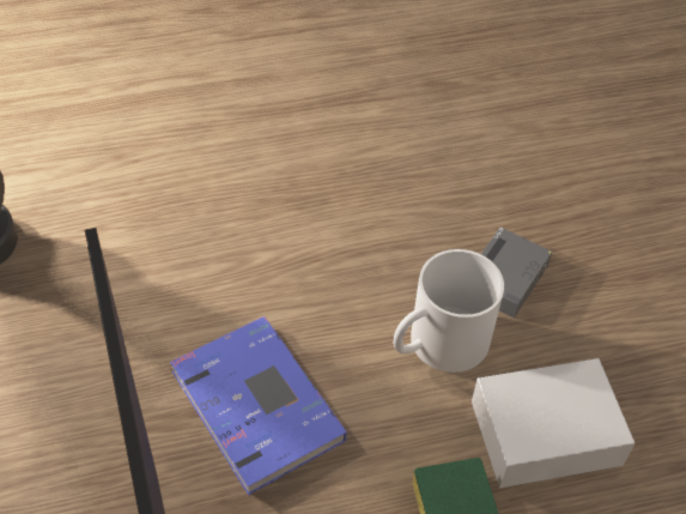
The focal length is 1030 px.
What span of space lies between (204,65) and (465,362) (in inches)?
23.36

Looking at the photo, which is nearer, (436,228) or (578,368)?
(578,368)

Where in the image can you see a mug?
(456, 294)

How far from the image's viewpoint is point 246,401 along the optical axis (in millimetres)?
1078

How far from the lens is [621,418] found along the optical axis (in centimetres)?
104.6

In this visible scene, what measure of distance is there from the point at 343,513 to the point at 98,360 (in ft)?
1.06

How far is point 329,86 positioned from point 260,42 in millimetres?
134

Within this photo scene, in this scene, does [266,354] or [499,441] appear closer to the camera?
[499,441]

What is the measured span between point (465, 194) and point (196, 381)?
0.43 metres

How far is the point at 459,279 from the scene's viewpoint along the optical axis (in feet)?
3.75

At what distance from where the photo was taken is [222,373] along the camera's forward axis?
3.607 ft

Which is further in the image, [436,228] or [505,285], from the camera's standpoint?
[436,228]

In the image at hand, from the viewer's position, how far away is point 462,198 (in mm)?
1293

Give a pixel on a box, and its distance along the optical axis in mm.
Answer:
(551, 422), 1040 mm

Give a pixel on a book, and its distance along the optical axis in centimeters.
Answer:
(257, 404), 107.7 centimeters

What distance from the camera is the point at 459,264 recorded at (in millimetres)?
1120

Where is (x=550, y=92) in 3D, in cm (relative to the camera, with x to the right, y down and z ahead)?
(28.6, -22.6, 141.9)

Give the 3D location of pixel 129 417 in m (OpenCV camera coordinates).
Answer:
(-0.124, 0.094, 0.597)

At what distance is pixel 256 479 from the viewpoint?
1023 mm

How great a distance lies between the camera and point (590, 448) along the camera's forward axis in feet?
3.36
